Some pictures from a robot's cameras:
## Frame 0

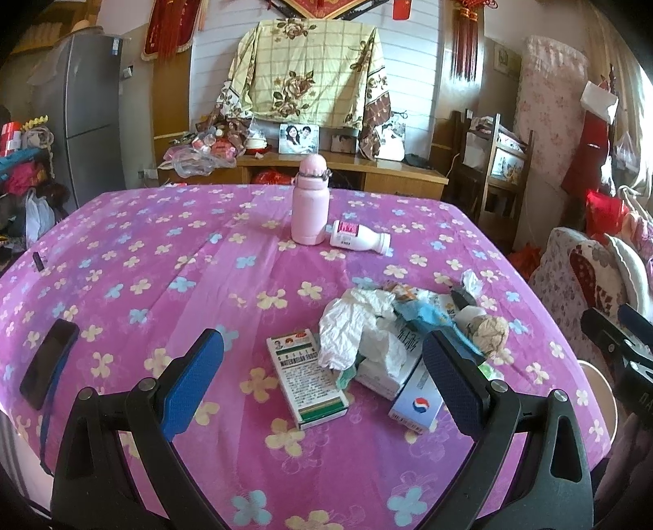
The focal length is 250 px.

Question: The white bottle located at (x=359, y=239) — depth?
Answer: 45.2 centimeters

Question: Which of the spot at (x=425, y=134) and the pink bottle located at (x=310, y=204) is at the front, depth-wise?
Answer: the pink bottle located at (x=310, y=204)

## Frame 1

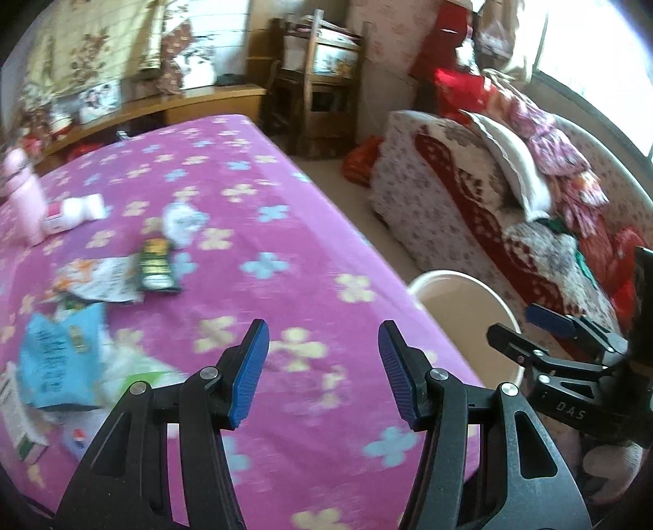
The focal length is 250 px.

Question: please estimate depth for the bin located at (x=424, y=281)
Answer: 40.8 centimeters

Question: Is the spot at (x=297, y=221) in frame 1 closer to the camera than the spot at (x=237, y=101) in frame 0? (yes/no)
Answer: yes

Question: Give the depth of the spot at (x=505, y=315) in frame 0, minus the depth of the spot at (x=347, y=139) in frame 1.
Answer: -105.8 centimeters

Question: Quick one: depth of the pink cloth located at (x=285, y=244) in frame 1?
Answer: 28.9 centimeters

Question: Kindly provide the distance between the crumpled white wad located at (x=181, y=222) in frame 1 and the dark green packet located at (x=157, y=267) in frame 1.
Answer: 7.2 centimeters

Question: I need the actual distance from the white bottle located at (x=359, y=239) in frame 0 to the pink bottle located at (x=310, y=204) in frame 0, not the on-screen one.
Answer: 10.8 centimeters

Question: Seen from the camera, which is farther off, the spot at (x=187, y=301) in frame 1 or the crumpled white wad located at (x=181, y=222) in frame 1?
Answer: the crumpled white wad located at (x=181, y=222) in frame 1

